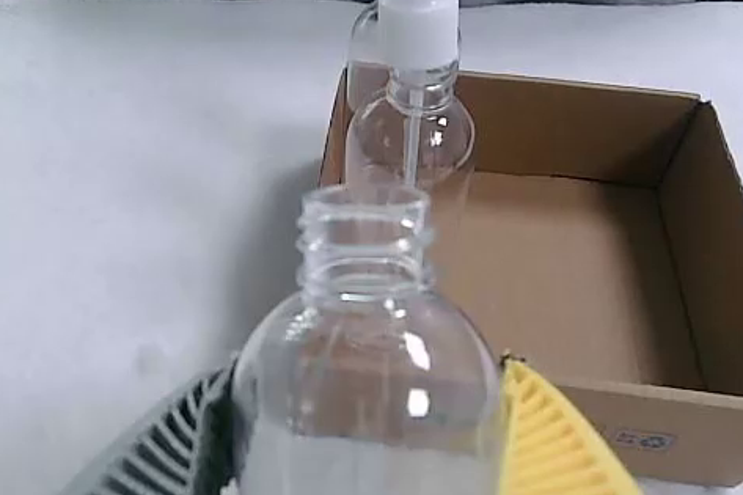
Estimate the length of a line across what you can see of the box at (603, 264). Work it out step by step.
Actual span ≈ 18.1 cm
Endpoints: (535, 79), (684, 483)
Apparent span = √((684 - 535)² + (483 - 79)²) = 431 px
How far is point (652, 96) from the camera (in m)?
0.320
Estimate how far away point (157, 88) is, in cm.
40.7
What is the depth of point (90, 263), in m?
0.315
